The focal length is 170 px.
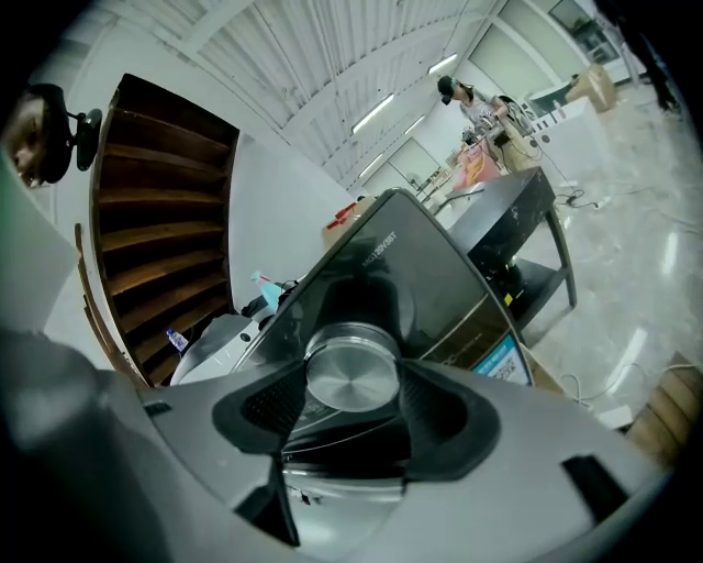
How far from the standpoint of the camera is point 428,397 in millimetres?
63

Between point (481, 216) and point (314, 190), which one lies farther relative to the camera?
point (314, 190)

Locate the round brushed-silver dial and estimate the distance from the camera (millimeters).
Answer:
[348, 368], 91 millimeters

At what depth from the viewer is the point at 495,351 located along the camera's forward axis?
0.332 feet

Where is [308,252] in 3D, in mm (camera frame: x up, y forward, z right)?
(251, 1604, -424)

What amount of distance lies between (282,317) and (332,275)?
46mm

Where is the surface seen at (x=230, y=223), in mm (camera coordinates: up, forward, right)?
(567, 1478, -1269)

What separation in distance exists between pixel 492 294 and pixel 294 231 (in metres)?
1.66

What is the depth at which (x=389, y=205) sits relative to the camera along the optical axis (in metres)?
0.09

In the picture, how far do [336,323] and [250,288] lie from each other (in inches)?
75.53

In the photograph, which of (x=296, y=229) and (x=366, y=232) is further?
(x=296, y=229)

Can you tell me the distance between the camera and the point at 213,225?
1.35m

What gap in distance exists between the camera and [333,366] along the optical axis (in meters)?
0.09

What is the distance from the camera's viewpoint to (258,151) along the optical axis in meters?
1.33

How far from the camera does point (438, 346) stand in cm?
10.3

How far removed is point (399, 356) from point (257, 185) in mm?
1905

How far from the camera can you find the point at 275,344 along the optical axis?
0.12 meters

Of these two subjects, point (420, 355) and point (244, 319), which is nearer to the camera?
point (420, 355)
